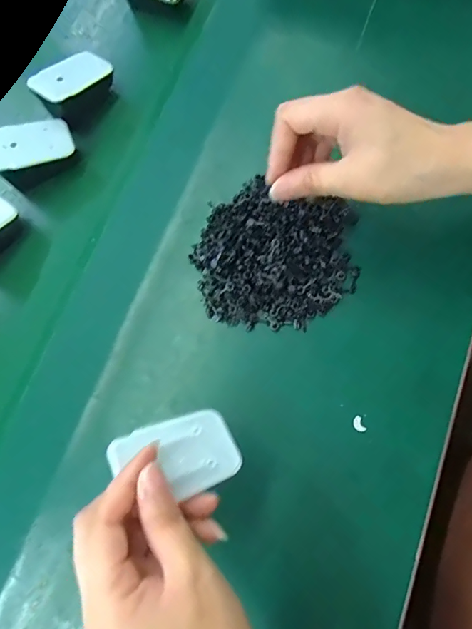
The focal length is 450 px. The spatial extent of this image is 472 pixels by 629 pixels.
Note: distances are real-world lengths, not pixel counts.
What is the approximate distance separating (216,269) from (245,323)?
0.156ft

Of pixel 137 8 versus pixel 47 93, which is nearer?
pixel 47 93

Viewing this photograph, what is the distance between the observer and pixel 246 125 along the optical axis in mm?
396

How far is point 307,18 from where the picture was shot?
41.0cm

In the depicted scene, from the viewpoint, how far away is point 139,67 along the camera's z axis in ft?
1.407

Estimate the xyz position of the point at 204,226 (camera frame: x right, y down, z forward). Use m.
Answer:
(-0.025, -0.072, 0.365)

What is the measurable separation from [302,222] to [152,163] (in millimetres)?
148

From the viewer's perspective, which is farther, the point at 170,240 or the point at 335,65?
the point at 335,65

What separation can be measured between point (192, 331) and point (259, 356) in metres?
0.055

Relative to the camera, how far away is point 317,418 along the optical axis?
0.320 m

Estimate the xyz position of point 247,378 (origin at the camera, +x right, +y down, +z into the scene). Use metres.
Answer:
(0.009, 0.047, 0.331)

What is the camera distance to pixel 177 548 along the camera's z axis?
21.0 cm

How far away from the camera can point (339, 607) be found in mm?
284

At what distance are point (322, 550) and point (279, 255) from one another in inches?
8.17

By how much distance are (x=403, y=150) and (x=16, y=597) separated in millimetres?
371

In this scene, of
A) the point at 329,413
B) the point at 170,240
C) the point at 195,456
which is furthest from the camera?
the point at 170,240

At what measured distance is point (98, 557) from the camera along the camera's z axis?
0.669 ft

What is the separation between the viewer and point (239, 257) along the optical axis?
0.343 meters

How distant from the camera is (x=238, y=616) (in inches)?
8.10

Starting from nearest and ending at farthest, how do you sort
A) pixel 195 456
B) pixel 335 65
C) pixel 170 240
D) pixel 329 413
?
pixel 195 456 < pixel 329 413 < pixel 170 240 < pixel 335 65

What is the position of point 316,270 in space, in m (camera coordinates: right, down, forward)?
(0.061, -0.033, 0.339)

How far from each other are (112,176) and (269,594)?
346 millimetres

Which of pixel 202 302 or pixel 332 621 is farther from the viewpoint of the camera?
pixel 202 302
